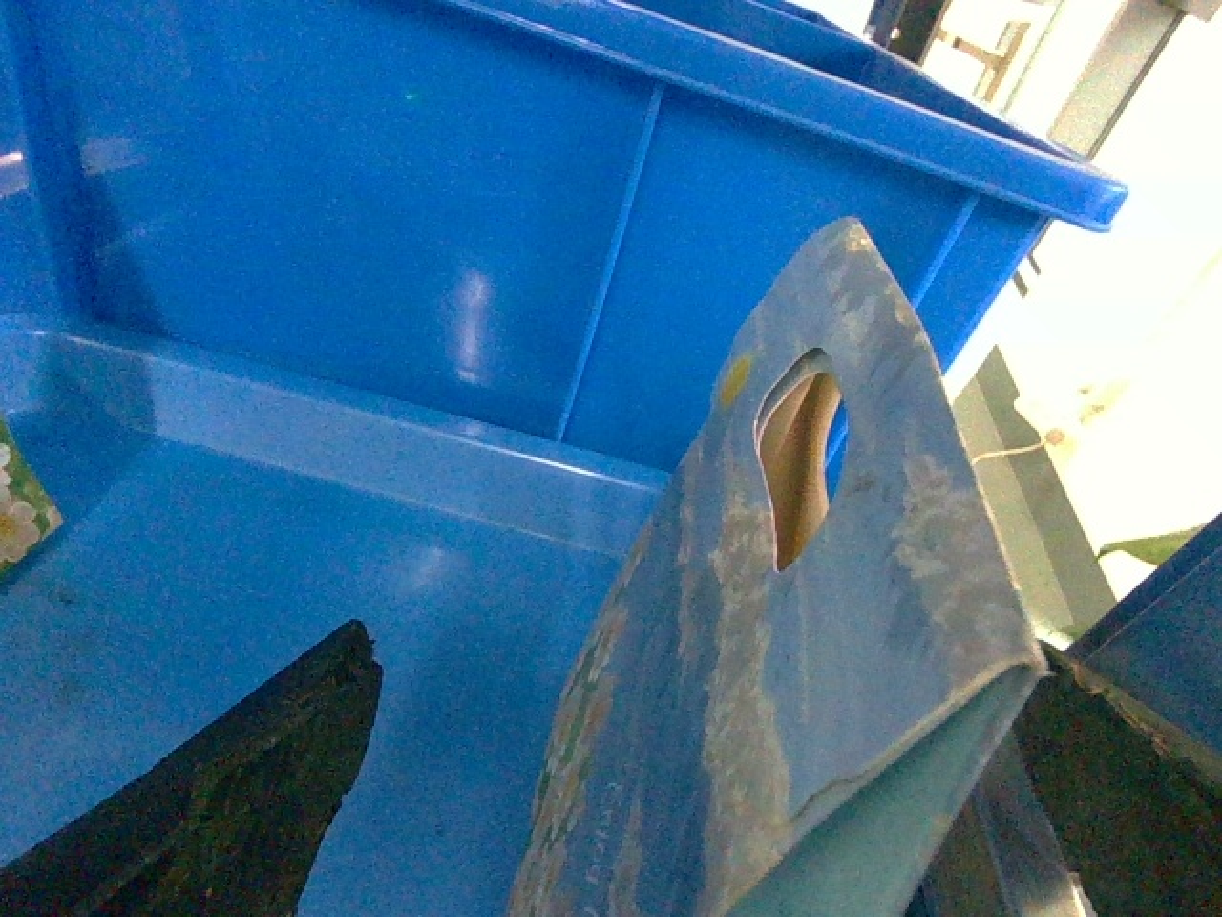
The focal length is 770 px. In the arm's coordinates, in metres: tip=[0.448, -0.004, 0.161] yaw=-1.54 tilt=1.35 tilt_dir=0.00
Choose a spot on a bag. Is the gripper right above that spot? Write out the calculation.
Bag: at (804, 673)
Spot straight below the gripper: (654, 736)
Error right in the image ≈ 0.009 m
Error up in the image ≈ -0.012 m, after correcting for the viewing angle (in raw pixels, the point is above the landing spot)
Image right, in the arm's axes = (cos(yaw), sin(yaw)) = (cos(-1.54), sin(-1.54)) = (0.031, -1.000)
Image up, in the arm's axes = (-sin(yaw), cos(yaw)) = (1.000, 0.031)
Move = error right × image right + error up × image up = 0.009 × (0.031, -1.000) + (-0.012) × (1.000, 0.031) = (-0.012, -0.009) m
Target = tip + move = (0.448, -0.004) + (-0.012, -0.009) = (0.436, -0.013) m
Length of the move = √((-0.012)² + (-0.009)²) = 0.015 m
Lined up (within 0.02 m)? 0.015 < 0.02, so yes
